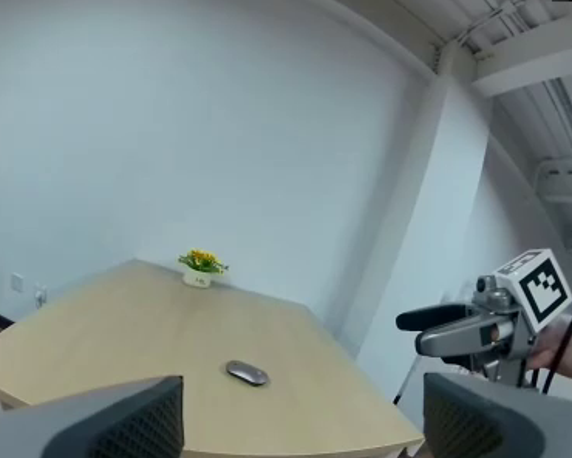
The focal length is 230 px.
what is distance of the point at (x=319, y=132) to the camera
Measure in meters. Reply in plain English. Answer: Maybe 1.348 m.
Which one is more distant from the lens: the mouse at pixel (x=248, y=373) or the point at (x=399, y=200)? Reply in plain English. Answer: That would be the point at (x=399, y=200).
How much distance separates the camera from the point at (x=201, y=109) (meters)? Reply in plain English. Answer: Its depth is about 1.231 m.
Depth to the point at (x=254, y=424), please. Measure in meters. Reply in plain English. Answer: Approximately 0.351 m.
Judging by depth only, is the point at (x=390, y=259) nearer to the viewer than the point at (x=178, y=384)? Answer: No.
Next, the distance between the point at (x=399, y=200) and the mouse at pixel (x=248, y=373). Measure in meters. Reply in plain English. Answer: ~1.273 m
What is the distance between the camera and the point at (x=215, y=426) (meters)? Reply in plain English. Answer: It's 0.323 m away.
